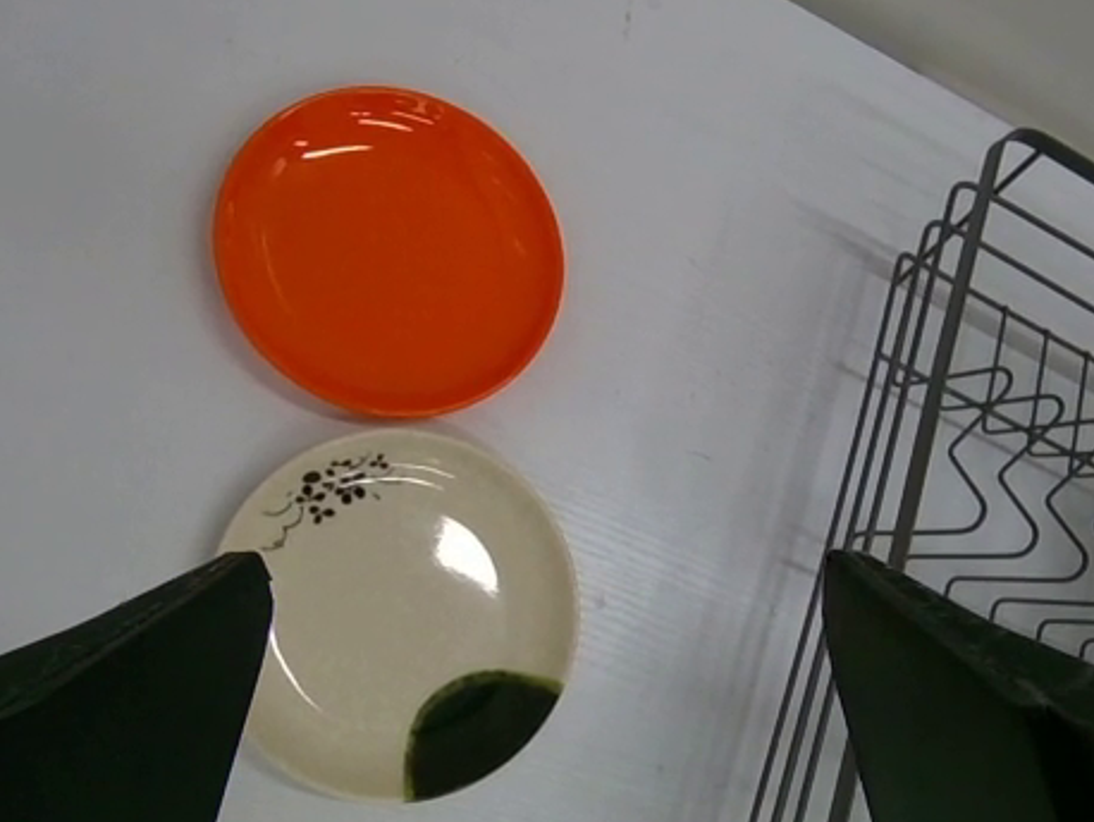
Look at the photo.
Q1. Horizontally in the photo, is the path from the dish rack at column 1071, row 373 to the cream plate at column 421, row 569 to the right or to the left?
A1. left

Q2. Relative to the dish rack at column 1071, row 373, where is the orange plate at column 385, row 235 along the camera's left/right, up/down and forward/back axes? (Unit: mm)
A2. left: 373 millimetres, up: 49 millimetres, back: 124 millimetres

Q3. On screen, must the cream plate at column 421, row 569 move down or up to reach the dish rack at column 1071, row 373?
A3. up

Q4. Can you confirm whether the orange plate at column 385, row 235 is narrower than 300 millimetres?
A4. yes

